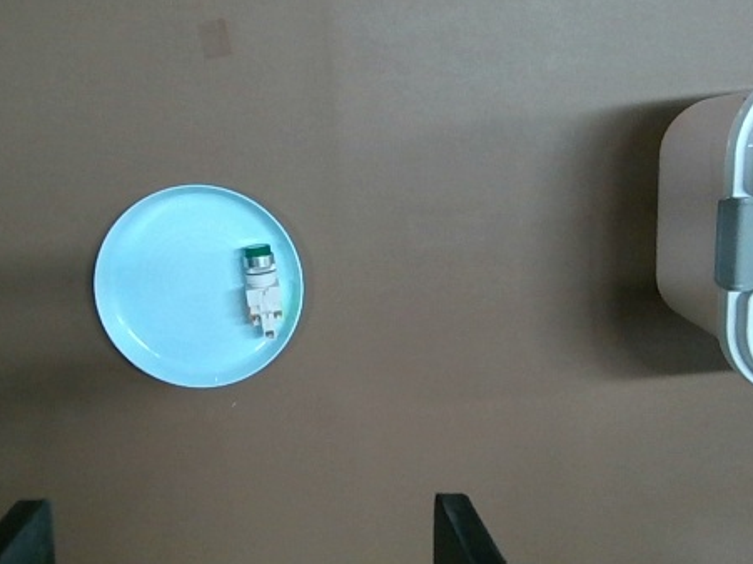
The lateral move that lines the hand up with the light blue plate at [169, 281] is 97 mm left.
Ignoring sideways offset, the light blue plate at [169, 281] is ahead of the fingertips along the gripper's axis by 424 mm.
In the wrist camera image, the vertical offset of the light blue plate at [169, 281] from the gripper's pointing line is 13 mm up.
